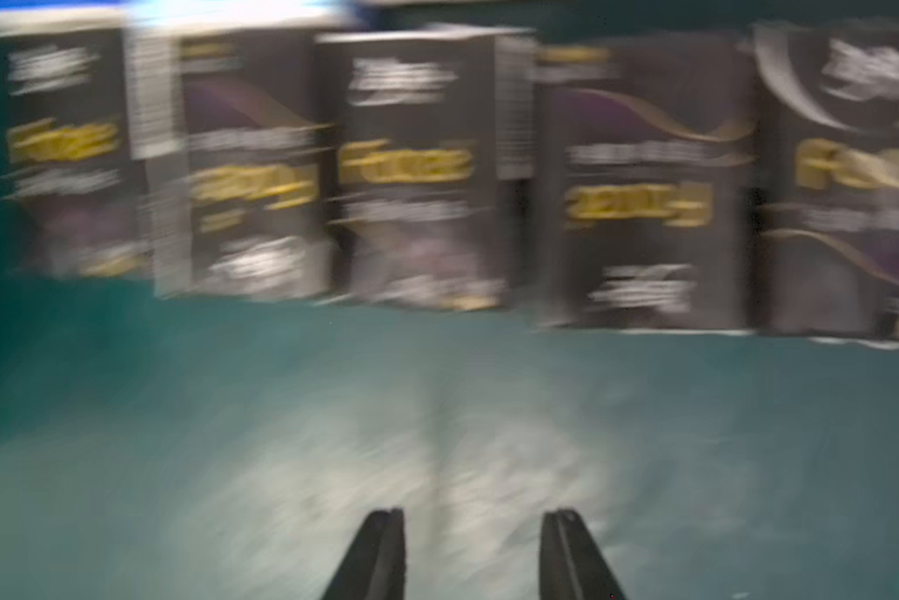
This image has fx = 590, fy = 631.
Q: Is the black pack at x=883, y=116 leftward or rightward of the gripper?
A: right
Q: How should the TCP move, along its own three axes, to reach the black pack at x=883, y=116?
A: 8.8 cm to the right / 5.3 cm up / 5.4 cm forward
